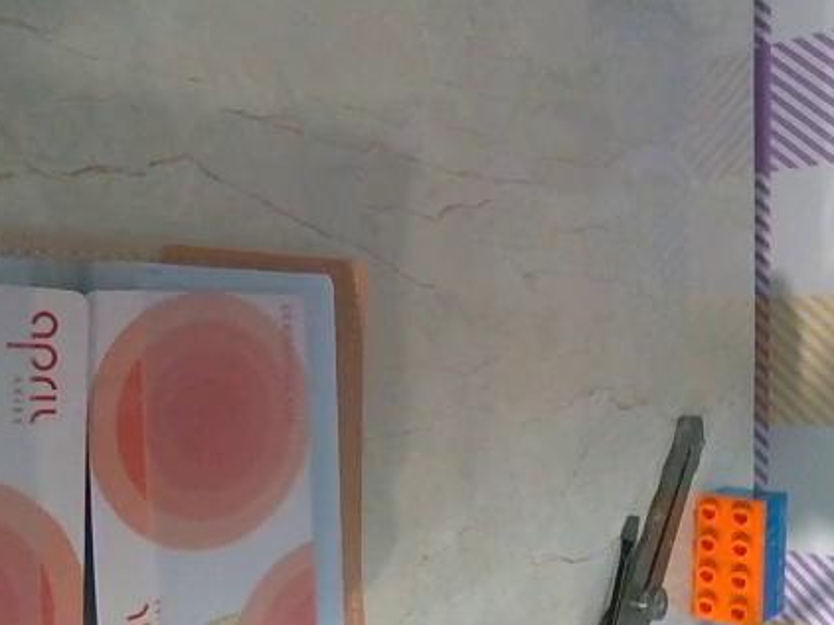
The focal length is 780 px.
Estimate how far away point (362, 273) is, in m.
0.214
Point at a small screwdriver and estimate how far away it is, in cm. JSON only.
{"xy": [647, 592], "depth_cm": 34.5}
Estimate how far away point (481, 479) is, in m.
0.258
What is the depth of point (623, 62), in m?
0.331
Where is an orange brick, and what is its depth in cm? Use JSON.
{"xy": [732, 556], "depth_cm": 39.3}
